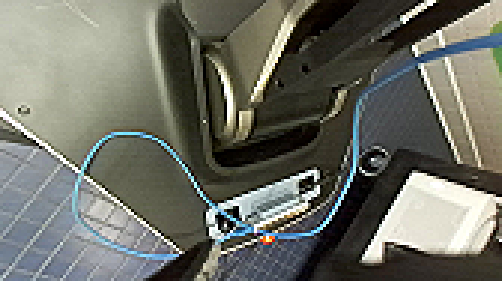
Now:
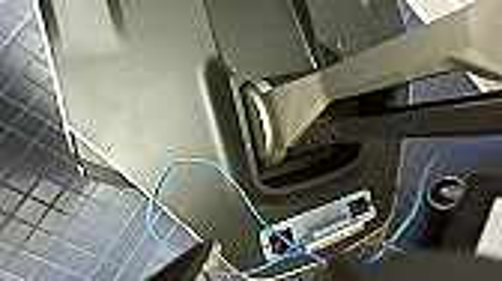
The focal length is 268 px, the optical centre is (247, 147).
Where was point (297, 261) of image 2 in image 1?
[241, 238]
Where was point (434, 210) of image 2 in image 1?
[361, 177]
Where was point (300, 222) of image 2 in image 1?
[248, 201]
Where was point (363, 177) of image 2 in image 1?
[314, 158]
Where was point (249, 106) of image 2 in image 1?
[210, 76]
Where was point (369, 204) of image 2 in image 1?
[315, 184]
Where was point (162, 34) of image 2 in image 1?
out of view
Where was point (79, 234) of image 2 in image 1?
out of view
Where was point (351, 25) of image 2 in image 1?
out of view
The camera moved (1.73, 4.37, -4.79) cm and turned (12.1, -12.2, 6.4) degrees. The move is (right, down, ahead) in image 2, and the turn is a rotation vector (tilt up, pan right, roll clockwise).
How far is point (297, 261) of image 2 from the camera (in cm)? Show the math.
Match in image 1: (241, 238)
Lens distortion: small
With the camera's turn undone = (241, 238) rotated by (-12.1, 12.2, -6.4) degrees = (316, 307)
Disparity in y = 307 - 261 = 46 px
Pixels from centre = 307 - 147 = 160 px
Depth = (focal length * move down - pixels from centre * move ahead) / disparity = (268 * 4.37 - 160 * (-4.79)) / 46 = (1171.16 - (-766.4)) / 46 = 1937.56 / 46 = 42.1 cm
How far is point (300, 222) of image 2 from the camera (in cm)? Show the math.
Match in image 1: (248, 201)
Lens distortion: small
With the camera's turn undone = (248, 201) rotated by (-12.1, 12.2, -6.4) degrees = (318, 262)
Disparity in y = 262 - 222 = 40 px
Pixels from centre = 262 - 147 = 115 px
Depth = (focal length * move down - pixels from centre * move ahead) / disparity = (268 * 4.37 - 115 * (-4.79)) / 40 = (1171.16 - (-550.85)) / 40 = 1722.01 / 40 = 43.1 cm
